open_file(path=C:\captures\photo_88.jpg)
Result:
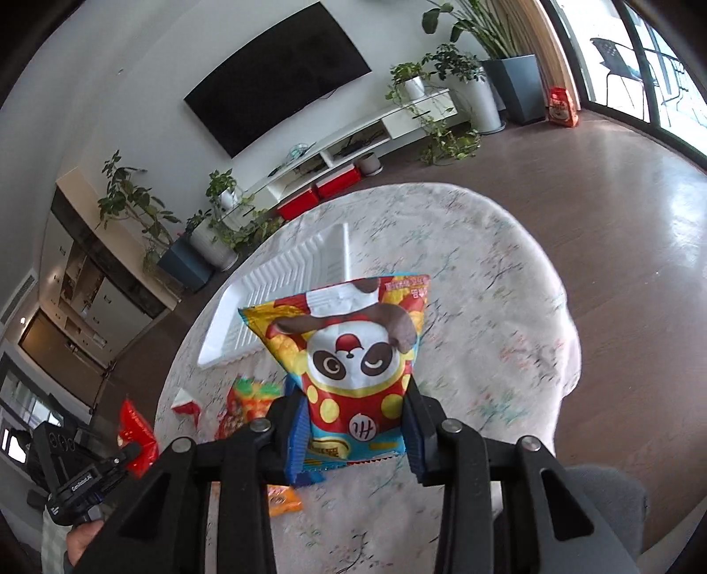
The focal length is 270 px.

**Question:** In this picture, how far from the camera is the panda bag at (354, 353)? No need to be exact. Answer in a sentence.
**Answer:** I'd estimate 93 millimetres.

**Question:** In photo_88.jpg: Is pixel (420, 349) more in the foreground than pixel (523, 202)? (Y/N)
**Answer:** Y

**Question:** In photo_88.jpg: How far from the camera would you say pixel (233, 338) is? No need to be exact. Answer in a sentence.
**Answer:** The camera is 408 millimetres from pixel (233, 338).

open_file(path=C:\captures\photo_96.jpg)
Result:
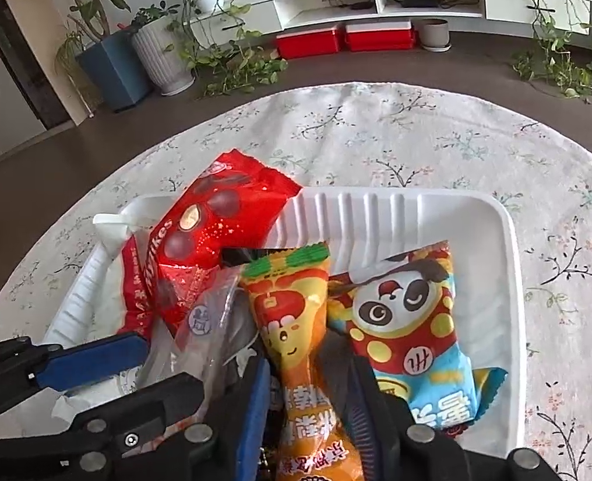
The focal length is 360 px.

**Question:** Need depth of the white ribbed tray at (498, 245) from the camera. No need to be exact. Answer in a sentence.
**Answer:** It's about 157 millimetres away.

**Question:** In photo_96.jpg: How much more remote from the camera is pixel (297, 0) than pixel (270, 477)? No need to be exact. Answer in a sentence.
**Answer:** Depth difference is 1576 millimetres.

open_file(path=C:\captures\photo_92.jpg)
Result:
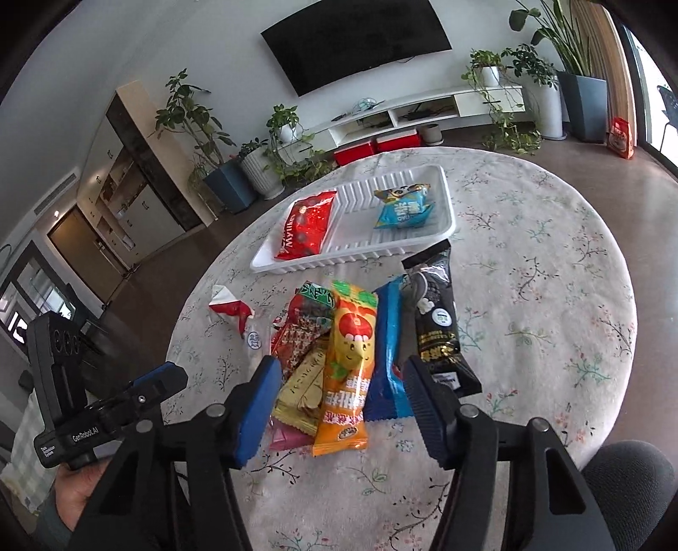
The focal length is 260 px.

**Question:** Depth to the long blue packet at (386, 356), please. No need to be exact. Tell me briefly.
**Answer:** Estimated at 173 millimetres.

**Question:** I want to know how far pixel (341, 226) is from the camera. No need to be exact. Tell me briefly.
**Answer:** Maybe 379 millimetres.

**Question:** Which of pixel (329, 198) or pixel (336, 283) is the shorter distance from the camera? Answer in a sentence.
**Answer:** The nearer one is pixel (336, 283).

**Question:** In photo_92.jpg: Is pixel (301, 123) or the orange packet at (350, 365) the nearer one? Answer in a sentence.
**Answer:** The orange packet at (350, 365) is the nearer one.

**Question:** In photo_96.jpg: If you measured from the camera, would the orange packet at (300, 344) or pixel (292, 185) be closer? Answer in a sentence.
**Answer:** The nearer one is the orange packet at (300, 344).

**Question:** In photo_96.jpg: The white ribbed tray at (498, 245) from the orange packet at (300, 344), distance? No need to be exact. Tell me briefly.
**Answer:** 110 millimetres or so.

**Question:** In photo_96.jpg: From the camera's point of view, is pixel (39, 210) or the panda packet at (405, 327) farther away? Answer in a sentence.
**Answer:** It's pixel (39, 210).

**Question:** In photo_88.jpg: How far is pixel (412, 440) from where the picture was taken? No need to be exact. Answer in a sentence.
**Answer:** I'd estimate 75 millimetres.

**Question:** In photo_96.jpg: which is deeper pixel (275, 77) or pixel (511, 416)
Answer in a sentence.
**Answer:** Pixel (275, 77) is farther.

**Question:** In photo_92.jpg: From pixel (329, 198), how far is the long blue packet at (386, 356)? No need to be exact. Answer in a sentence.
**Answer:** It comes to 267 millimetres.

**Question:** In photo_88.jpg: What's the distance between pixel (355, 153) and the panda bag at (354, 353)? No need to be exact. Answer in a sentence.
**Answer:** That's roughly 2020 millimetres.

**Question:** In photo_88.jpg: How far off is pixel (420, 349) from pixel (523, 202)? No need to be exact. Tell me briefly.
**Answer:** Close to 1127 millimetres.

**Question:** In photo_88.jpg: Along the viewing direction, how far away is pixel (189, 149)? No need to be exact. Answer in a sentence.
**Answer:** It's 1823 millimetres away.

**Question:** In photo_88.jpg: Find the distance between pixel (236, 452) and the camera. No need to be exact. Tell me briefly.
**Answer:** About 60 millimetres.

